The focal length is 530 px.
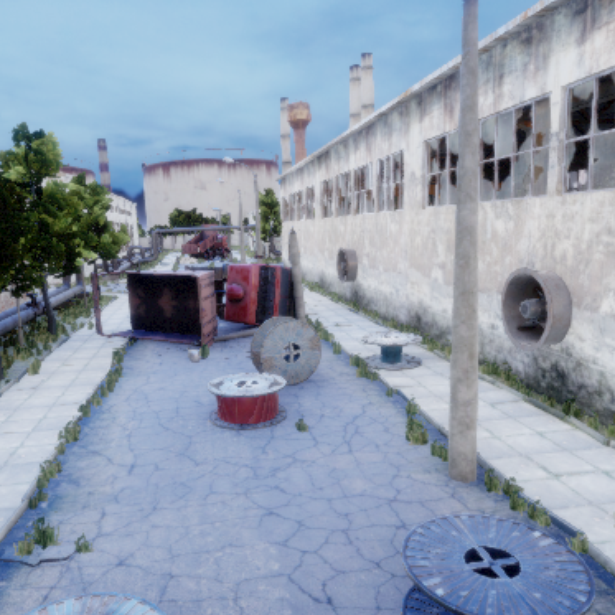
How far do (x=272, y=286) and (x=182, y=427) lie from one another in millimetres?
12667

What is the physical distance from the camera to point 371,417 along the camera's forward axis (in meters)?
13.6

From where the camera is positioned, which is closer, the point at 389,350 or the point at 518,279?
the point at 518,279

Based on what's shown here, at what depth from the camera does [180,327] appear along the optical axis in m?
24.5

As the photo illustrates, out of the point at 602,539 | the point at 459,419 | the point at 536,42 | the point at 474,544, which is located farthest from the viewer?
the point at 536,42

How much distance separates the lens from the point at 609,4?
39.7 ft

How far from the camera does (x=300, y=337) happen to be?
16.4 meters

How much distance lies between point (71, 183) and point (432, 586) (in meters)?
37.2

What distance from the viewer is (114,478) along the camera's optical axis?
410 inches

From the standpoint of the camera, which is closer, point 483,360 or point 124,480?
point 124,480

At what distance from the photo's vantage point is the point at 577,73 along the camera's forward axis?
43.1 feet

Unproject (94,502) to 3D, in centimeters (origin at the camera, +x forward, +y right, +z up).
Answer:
(951, -401, -365)

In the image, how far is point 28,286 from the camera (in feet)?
58.0

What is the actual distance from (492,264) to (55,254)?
14.7 meters

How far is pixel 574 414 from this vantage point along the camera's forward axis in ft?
43.4

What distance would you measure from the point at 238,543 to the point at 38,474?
4.91 m

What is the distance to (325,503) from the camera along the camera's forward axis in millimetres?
9447

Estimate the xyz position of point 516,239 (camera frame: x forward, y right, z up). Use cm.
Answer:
(1585, 596, 193)

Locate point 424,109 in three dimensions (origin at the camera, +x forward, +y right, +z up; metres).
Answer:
(21.28, 4.47, 7.73)

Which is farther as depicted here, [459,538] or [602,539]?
[602,539]

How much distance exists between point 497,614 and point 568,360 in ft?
32.1

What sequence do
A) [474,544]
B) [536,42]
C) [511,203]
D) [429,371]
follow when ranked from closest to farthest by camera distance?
[474,544]
[536,42]
[511,203]
[429,371]

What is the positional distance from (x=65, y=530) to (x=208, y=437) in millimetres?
4303
